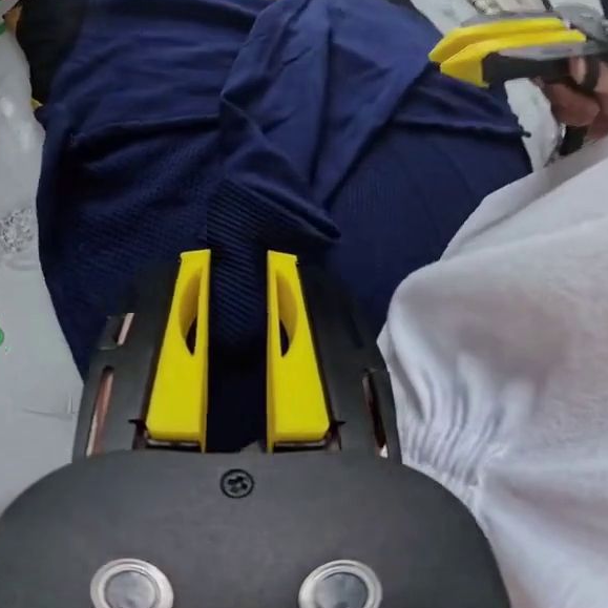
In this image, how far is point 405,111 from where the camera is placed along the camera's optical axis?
10.31 inches

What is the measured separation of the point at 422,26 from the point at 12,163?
534mm

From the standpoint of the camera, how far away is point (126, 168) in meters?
0.17

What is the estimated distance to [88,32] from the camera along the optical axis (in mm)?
146

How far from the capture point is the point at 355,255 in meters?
0.23

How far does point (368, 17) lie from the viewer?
0.842ft

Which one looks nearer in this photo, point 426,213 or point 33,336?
point 33,336

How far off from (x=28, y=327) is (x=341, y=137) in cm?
29.5

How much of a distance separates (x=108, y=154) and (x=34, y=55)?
5.95 inches

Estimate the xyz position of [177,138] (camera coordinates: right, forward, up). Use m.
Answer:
(-0.093, 0.186, 0.125)

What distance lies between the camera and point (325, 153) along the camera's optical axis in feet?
0.74

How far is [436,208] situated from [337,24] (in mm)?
233

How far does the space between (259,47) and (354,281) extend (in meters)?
0.23

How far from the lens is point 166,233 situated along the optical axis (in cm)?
18.3

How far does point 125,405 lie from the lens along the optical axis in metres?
0.06

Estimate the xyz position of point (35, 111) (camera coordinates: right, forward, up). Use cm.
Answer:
(-20.5, 13.2, 14.5)

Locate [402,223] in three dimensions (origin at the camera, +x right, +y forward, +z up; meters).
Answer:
(0.088, 0.248, 0.067)

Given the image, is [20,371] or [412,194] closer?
[20,371]

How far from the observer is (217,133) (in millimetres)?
196

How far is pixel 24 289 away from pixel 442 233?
0.35 meters

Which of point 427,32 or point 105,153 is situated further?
point 427,32
